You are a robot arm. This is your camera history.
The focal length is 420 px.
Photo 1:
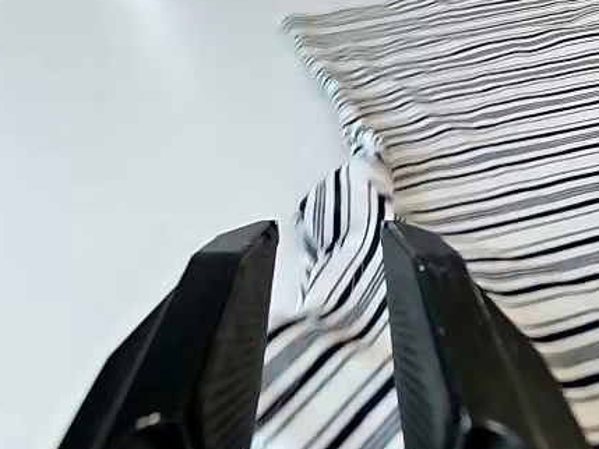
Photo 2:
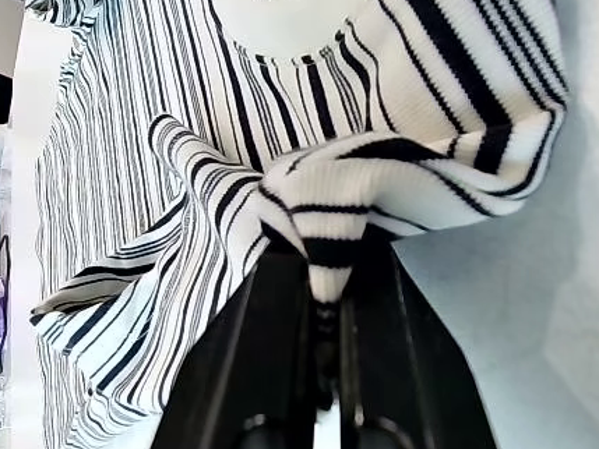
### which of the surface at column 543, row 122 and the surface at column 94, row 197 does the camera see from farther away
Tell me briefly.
Farther: the surface at column 94, row 197

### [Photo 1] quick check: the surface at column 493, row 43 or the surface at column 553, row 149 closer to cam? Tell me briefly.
Should be the surface at column 553, row 149.

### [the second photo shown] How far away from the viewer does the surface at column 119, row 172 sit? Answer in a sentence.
The surface at column 119, row 172 sits about 28.5 centimeters away.

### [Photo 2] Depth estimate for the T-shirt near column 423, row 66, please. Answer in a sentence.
The depth is 8.4 centimeters.

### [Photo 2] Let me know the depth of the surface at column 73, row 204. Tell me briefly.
Close to 38.1 centimeters.

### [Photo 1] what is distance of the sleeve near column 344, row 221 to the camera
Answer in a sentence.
It's 20.1 centimeters away.

